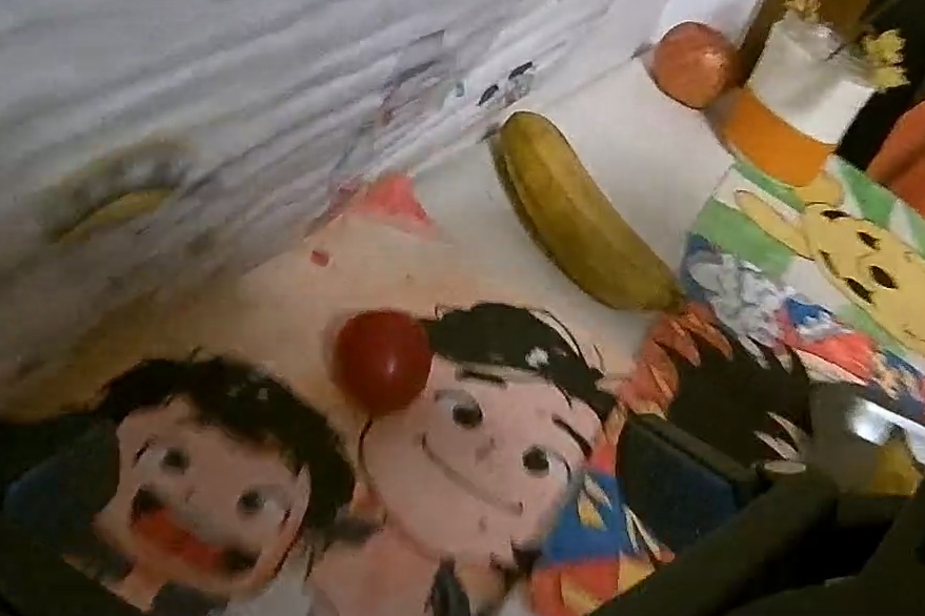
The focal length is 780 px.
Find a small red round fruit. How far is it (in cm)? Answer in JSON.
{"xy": [382, 361], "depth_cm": 22.9}
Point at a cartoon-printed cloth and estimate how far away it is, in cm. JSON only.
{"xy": [466, 481], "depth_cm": 23.0}
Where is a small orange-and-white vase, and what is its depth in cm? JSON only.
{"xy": [798, 108], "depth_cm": 45.1}
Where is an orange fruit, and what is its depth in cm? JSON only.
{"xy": [692, 61], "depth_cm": 51.4}
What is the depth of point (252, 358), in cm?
23.7
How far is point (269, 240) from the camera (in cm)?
22.6
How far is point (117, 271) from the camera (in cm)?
16.2
